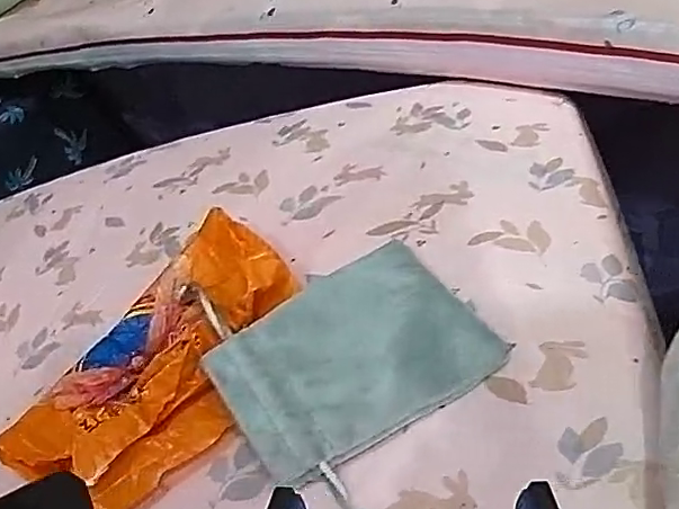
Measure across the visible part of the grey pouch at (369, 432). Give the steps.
Actual span ≈ 8.8 cm
Endpoints: (276, 480), (501, 366)
Span in the image = √((501 - 276)² + (480 - 366)²) = 252 px
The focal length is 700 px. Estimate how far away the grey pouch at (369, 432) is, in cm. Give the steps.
Distance = focal length · actual span / span in the image = 700 · 8.8 / 252 = 24.4 cm
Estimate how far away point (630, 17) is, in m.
0.331
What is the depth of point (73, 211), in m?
0.406
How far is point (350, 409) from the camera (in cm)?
23.8
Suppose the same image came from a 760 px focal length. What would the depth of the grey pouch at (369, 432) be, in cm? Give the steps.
Distance = focal length · actual span / span in the image = 760 · 8.8 / 252 = 26.5 cm
